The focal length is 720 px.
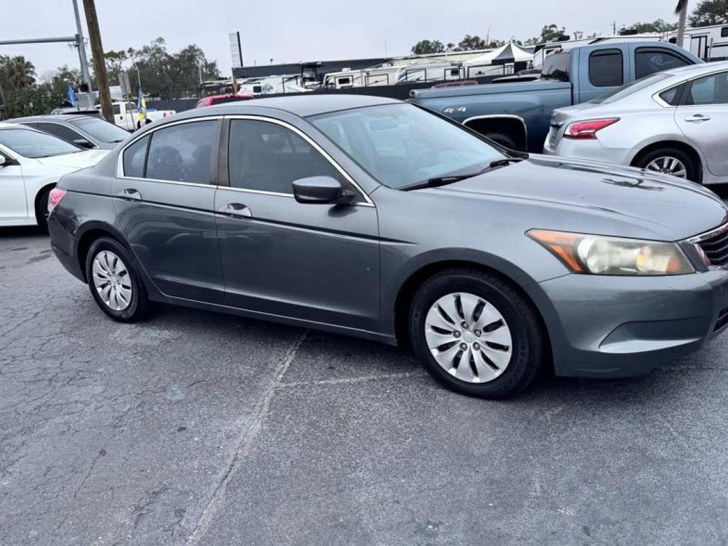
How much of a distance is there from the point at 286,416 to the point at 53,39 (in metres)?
30.3

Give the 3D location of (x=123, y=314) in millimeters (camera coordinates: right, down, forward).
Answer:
(-1847, 320, 5472)

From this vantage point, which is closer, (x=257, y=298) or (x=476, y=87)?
(x=257, y=298)

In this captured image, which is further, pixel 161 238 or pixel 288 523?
pixel 161 238

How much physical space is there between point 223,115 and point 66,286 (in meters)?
3.02

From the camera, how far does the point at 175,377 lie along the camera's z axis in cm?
447

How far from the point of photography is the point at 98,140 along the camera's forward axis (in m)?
12.0

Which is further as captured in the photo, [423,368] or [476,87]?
[476,87]

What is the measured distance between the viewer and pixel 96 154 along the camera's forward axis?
9649 millimetres

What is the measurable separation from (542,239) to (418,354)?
3.17 feet

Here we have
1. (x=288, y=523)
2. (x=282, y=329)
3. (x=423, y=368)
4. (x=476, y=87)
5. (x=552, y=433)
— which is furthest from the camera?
(x=476, y=87)

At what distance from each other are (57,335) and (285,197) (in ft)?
7.73

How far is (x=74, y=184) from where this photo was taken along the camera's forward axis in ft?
18.1

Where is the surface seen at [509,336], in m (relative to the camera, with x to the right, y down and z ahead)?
(0.74, 0.32, 3.66)

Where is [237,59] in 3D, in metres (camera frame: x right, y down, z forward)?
(-8.19, -13.80, 46.35)

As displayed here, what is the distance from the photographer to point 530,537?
2.78 m

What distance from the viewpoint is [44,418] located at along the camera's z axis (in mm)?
4029

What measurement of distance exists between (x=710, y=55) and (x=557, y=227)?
2703 centimetres

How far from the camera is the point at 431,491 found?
311 cm

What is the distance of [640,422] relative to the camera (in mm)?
3571

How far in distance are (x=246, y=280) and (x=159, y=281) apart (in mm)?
863

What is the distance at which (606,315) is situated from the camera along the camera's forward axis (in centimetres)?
343

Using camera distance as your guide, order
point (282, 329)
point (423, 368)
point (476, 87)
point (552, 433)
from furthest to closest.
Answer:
point (476, 87), point (282, 329), point (423, 368), point (552, 433)
